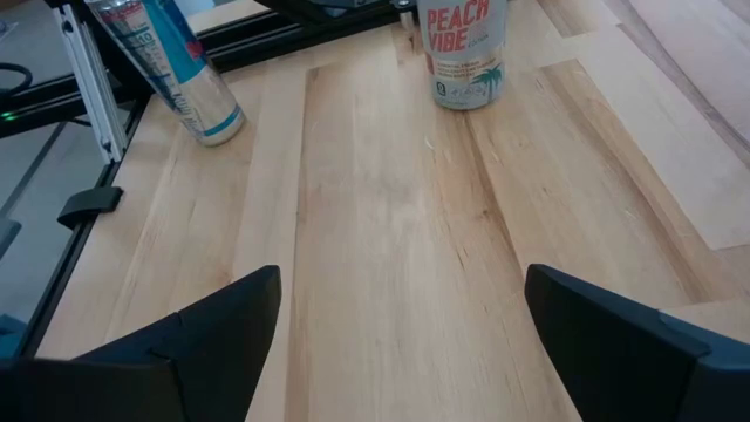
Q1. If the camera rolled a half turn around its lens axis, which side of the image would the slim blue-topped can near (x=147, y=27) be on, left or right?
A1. right

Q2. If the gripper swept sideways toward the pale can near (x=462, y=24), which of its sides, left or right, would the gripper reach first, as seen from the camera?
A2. left

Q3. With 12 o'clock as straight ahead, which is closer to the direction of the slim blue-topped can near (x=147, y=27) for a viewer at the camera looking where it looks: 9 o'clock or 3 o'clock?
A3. 9 o'clock

